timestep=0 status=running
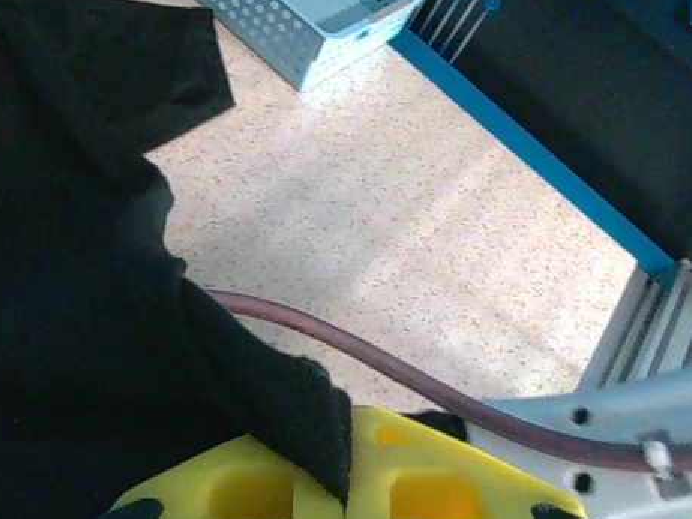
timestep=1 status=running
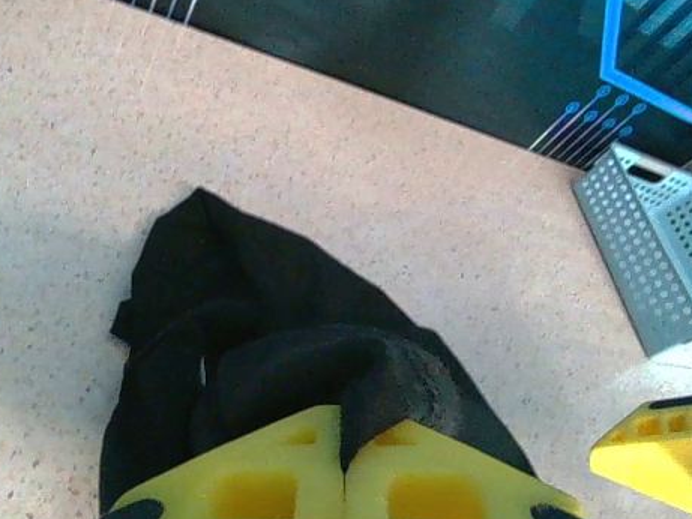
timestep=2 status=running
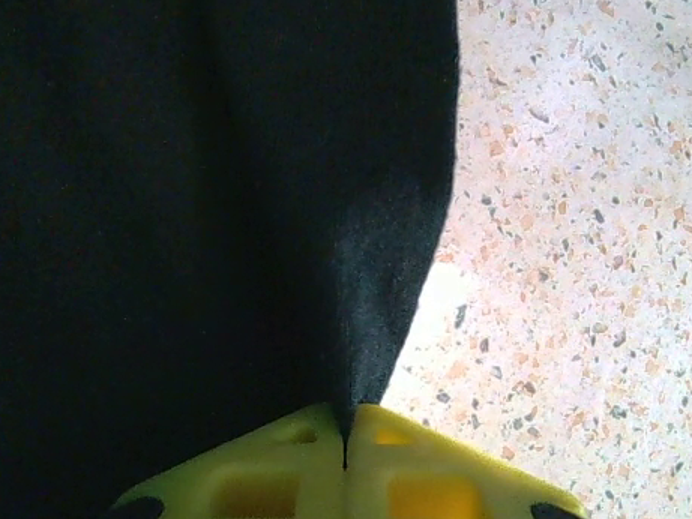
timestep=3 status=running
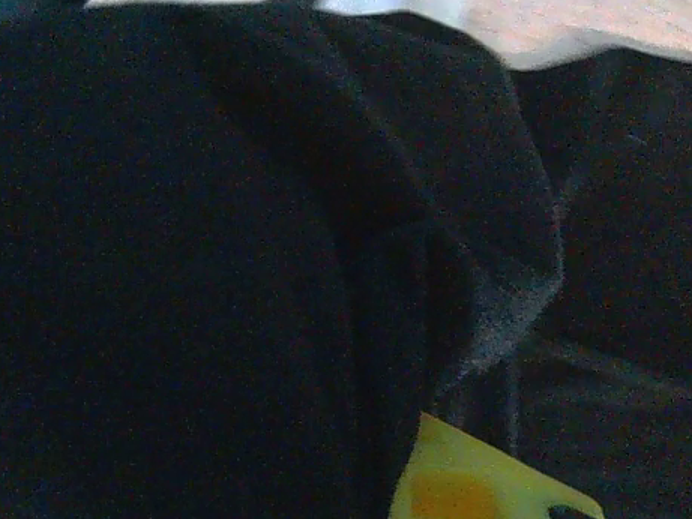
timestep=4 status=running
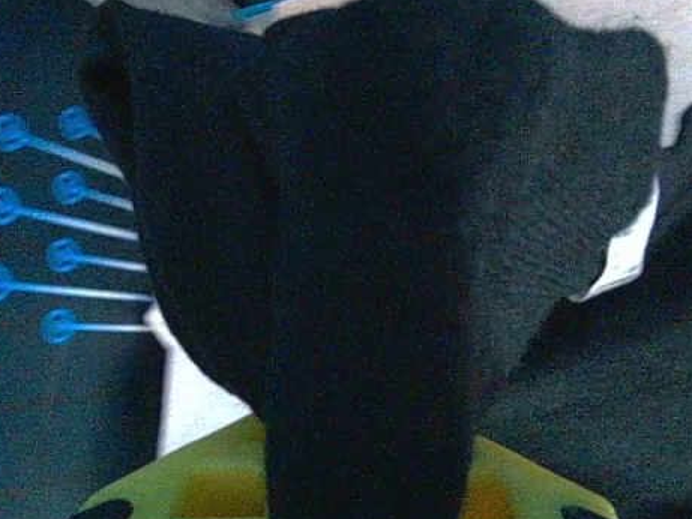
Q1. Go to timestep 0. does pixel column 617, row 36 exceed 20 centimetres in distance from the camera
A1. Yes.

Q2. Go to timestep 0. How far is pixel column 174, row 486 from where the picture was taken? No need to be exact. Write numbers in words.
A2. Seven centimetres.

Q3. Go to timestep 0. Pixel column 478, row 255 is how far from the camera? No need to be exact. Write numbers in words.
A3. Fifty-seven centimetres.

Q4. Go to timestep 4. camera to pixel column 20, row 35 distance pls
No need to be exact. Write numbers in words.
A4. Twenty-eight centimetres.

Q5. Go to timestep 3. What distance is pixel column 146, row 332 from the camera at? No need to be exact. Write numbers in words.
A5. Five centimetres.

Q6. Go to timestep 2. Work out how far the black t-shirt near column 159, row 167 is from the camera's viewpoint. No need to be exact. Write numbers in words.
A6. Ten centimetres.

